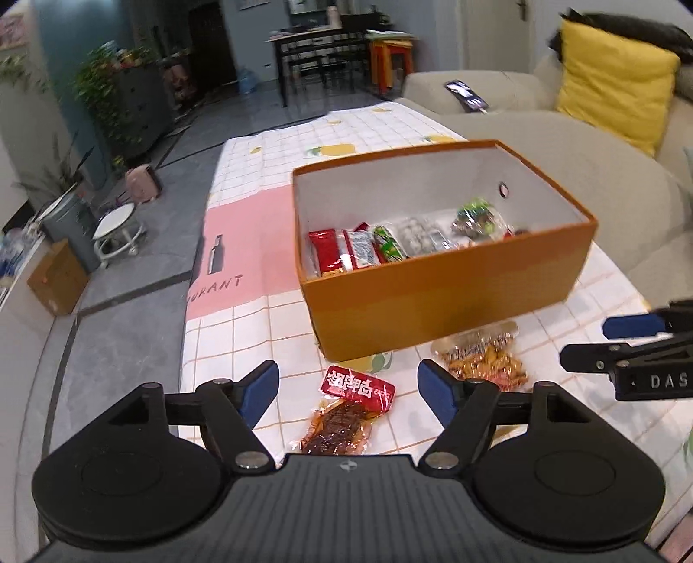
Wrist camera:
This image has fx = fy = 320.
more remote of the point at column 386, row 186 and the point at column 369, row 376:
point at column 386, row 186
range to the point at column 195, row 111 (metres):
3.67
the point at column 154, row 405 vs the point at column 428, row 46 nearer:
point at column 154, row 405
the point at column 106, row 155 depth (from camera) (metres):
2.06
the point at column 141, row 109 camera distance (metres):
2.24
